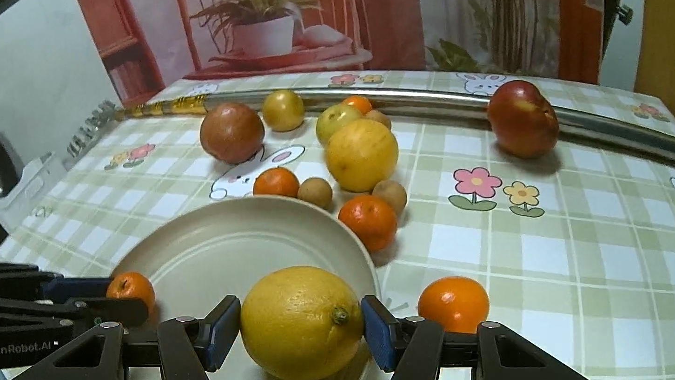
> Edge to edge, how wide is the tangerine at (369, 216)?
0.039 m.
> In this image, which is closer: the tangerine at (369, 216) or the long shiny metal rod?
The tangerine.
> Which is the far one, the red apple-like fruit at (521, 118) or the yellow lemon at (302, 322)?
The red apple-like fruit.
